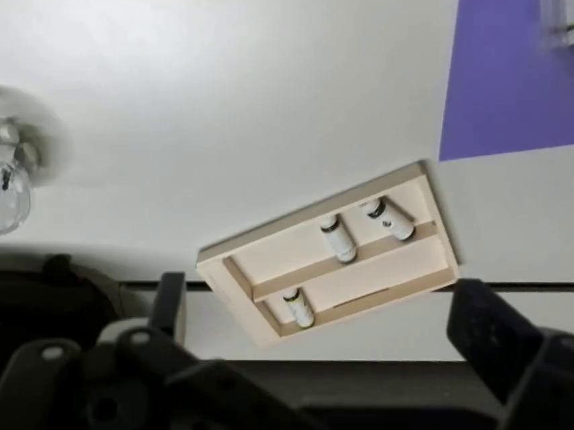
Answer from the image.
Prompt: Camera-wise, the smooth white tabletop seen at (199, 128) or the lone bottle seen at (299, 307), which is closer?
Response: Going with the smooth white tabletop.

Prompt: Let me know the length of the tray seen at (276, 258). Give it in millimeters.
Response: About 285 mm, I think.

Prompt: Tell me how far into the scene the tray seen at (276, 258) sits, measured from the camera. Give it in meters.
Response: Roughly 0.633 m.

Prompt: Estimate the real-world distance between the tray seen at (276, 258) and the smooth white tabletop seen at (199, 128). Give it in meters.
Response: Close to 0.204 m.

